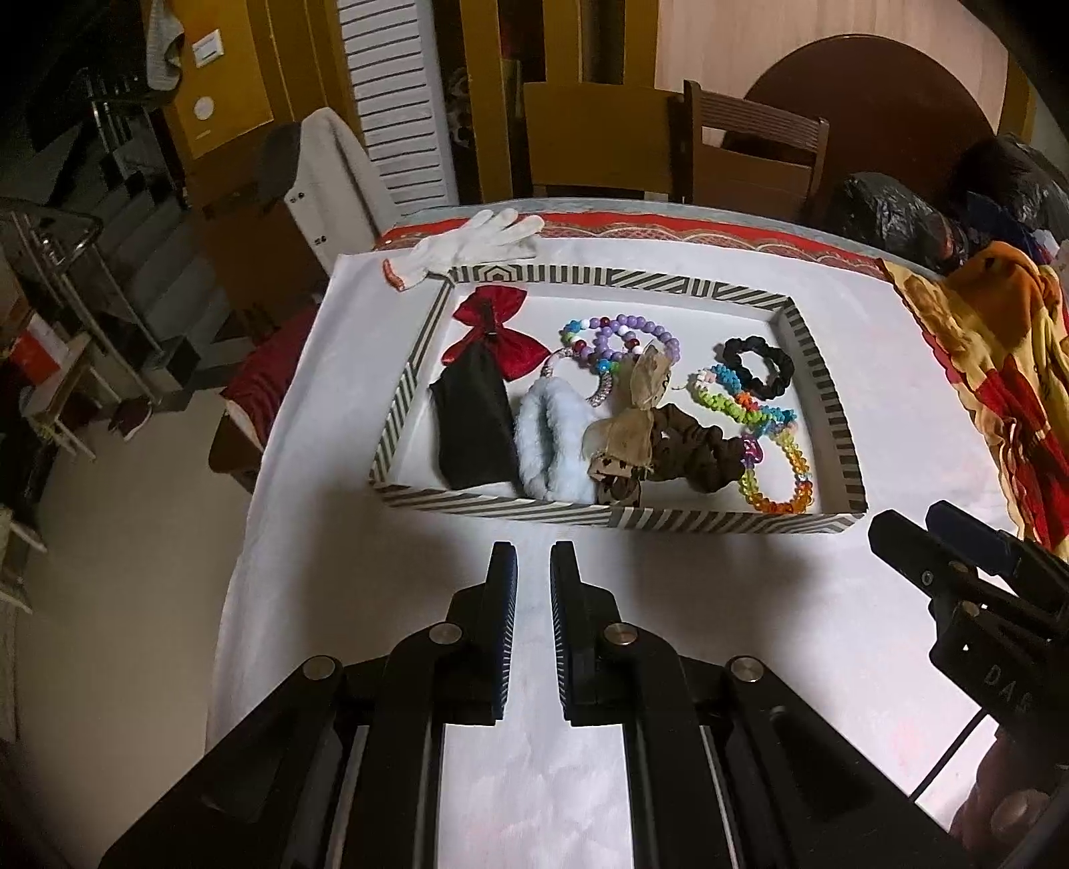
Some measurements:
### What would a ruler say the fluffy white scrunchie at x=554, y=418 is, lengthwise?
2.9in

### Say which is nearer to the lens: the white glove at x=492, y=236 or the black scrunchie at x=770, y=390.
The black scrunchie

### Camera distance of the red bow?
13.4in

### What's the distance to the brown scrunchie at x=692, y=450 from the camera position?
10.2in

